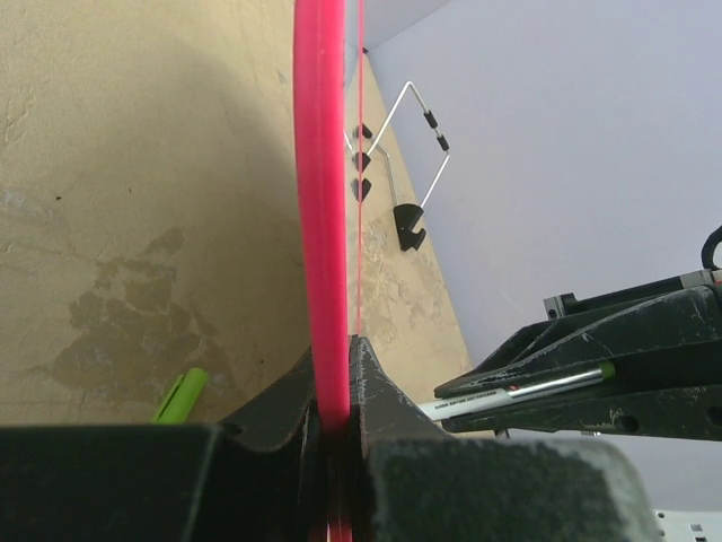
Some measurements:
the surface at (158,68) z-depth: 30.6 cm.
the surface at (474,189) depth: 75.5 cm.
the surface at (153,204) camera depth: 26.4 cm.
